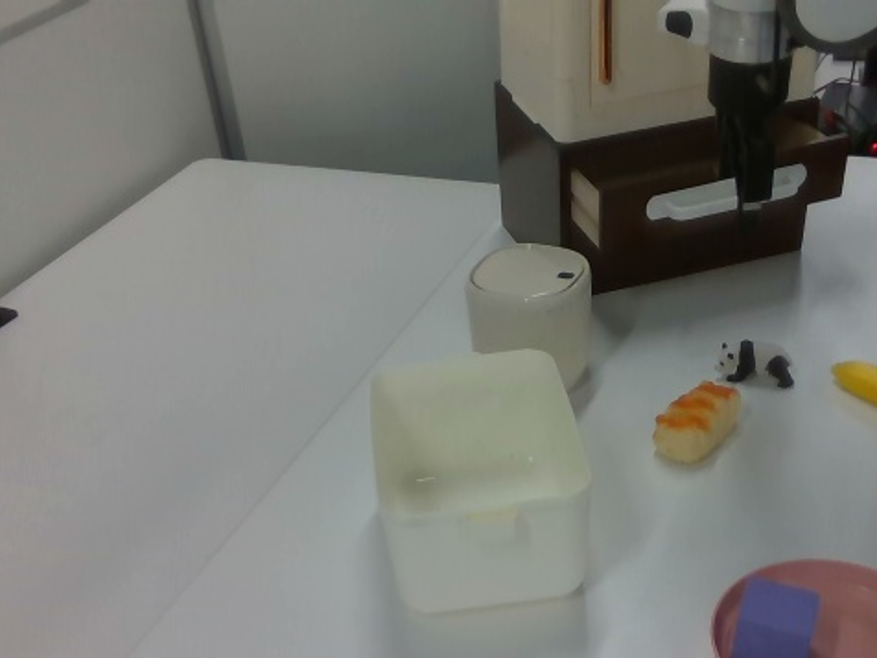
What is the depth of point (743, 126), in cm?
104.9
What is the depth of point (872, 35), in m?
0.860
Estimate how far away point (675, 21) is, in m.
1.033
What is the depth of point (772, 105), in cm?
103.8
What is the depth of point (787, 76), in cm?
102.9
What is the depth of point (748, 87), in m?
1.020
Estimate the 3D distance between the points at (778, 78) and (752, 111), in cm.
3.6
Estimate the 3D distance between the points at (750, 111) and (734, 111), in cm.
1.5
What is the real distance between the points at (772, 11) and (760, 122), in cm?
10.9
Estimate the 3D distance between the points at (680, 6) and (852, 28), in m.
0.214
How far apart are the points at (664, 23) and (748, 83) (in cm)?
10.1
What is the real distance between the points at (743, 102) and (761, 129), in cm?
3.5
